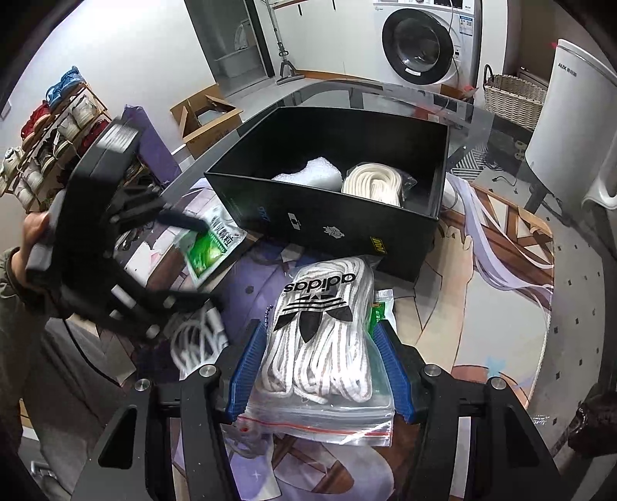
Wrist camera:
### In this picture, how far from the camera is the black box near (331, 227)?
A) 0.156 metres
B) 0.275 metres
A

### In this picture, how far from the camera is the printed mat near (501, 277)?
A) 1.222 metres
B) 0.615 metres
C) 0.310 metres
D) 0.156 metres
D

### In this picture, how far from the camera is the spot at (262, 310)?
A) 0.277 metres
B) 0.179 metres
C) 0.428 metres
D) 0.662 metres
B

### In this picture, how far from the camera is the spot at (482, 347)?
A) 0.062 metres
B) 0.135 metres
B

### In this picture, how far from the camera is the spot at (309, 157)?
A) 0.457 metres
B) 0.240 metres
B

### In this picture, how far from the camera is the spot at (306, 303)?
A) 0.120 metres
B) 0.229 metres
A

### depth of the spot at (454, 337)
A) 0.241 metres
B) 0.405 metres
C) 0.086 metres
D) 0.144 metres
D

